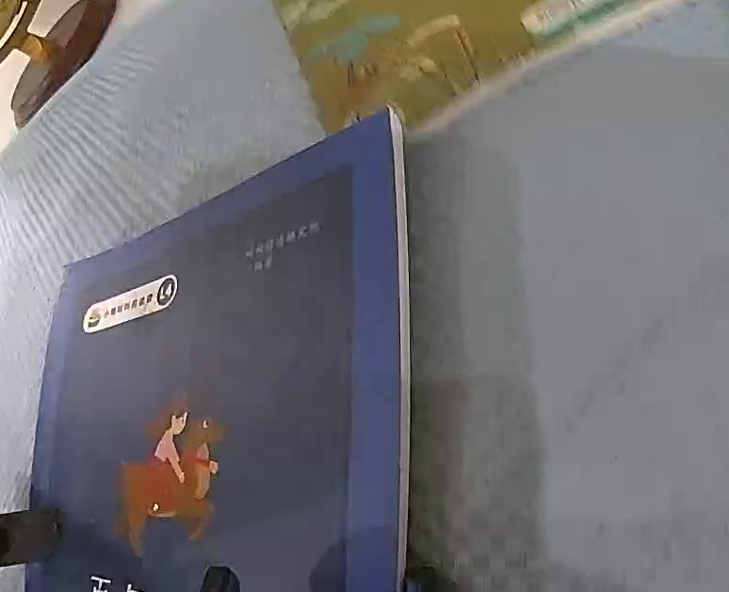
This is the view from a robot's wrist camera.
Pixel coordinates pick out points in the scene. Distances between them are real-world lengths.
Query: What's the distance between the spot at pixel column 489, row 329 and the spot at pixel column 389, row 291?
Result: 2.4 cm
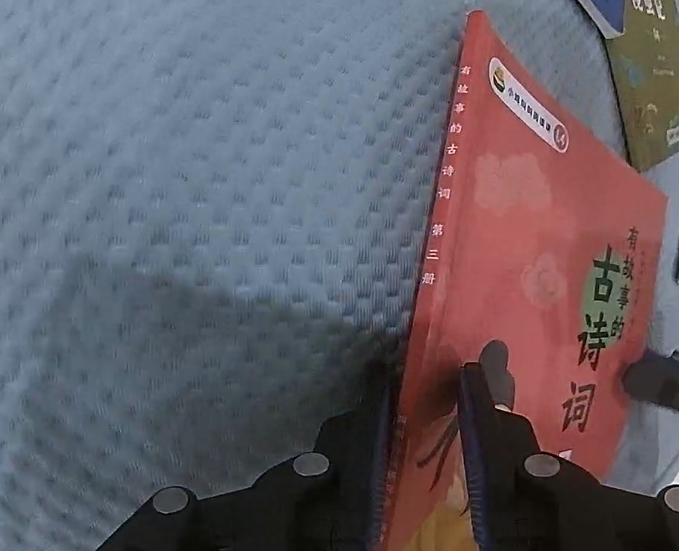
Query: What's the distance between the spot at pixel column 550, row 163 and the spot at pixel column 612, row 252?
Result: 6.6 cm
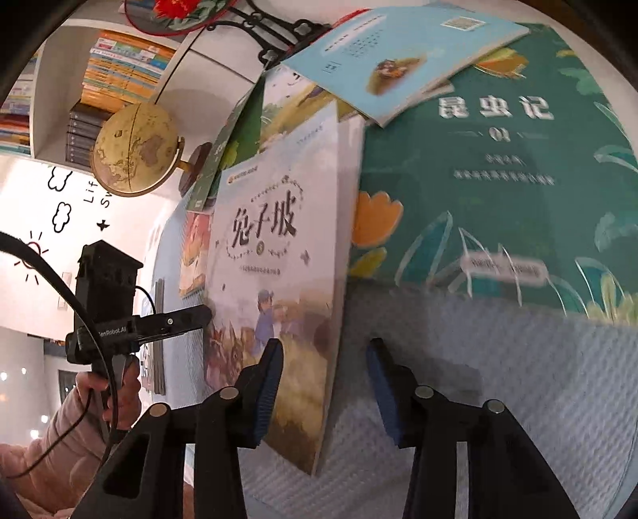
Query: What's the distance between the spot at pixel column 366, row 410 and the spot at pixel column 200, row 167?
Result: 52.0 cm
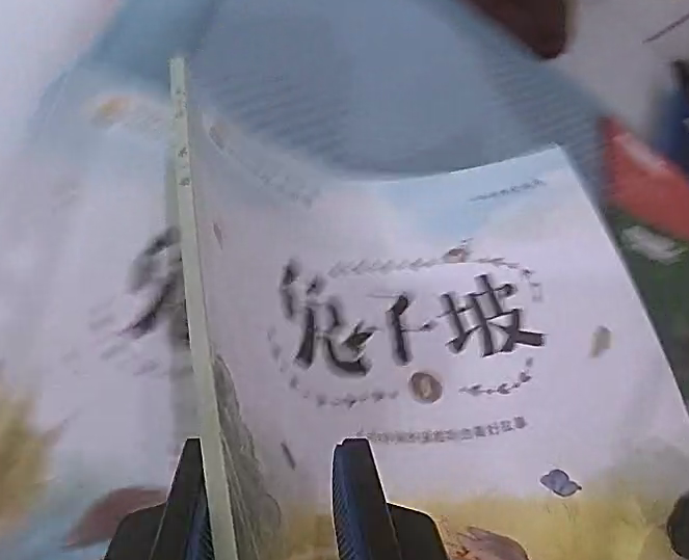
Query: What's the distance between the spot at pixel column 170, row 45 and the spot at pixel column 662, row 211?
Result: 33.2 cm
